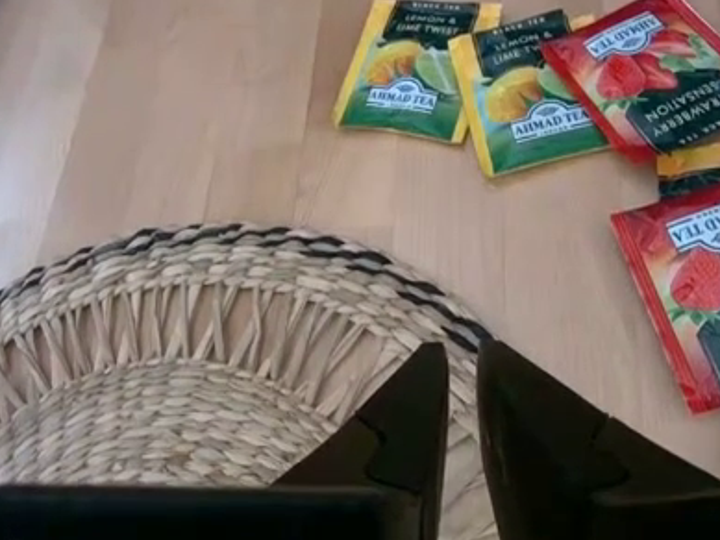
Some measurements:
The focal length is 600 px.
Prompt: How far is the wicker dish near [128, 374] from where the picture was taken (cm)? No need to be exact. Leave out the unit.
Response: 26

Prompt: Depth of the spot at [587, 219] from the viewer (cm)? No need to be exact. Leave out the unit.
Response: 22

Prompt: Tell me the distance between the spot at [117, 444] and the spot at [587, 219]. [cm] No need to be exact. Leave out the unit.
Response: 21

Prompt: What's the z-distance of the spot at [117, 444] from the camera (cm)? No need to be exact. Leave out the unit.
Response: 25

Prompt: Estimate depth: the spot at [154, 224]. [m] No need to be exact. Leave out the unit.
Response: 0.30

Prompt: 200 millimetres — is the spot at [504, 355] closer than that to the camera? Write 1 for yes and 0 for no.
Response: 1

